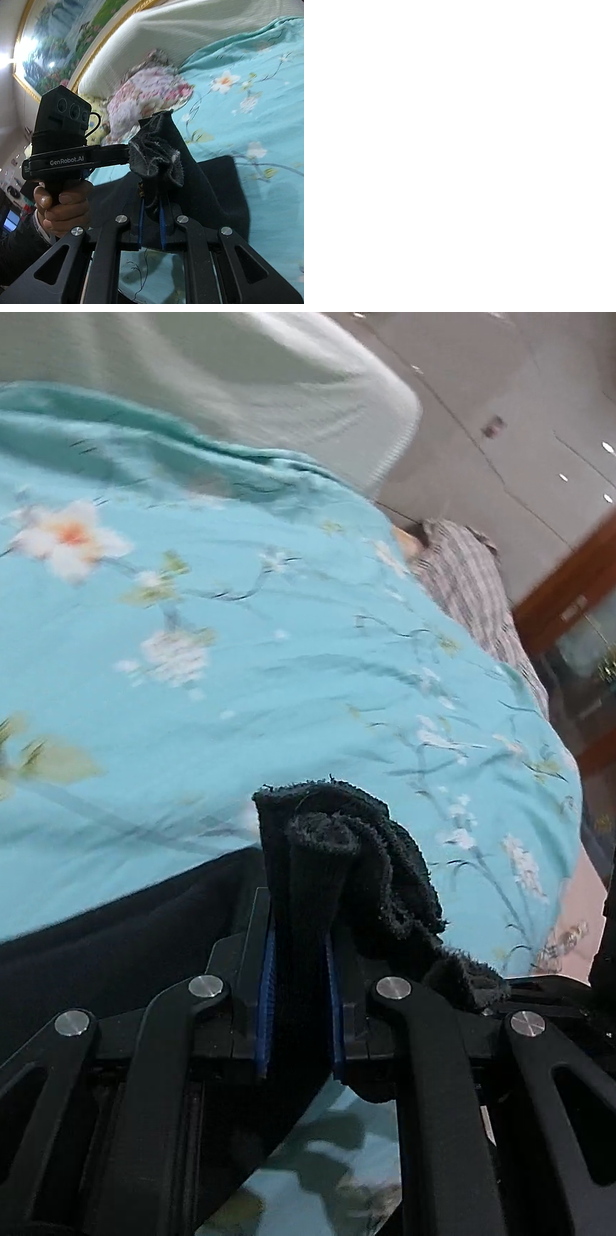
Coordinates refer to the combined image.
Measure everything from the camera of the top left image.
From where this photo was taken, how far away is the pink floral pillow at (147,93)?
The camera is 525 millimeters from the pink floral pillow at (147,93).
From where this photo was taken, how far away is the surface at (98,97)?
The camera is 758 millimeters from the surface at (98,97).
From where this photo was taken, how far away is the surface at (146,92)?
The camera is 526 millimeters from the surface at (146,92).
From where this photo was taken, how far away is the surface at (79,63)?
The camera is 819 millimeters from the surface at (79,63).
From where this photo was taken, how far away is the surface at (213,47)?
The camera is 405 millimeters from the surface at (213,47).
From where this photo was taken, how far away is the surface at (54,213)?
The camera is 122 millimeters from the surface at (54,213).
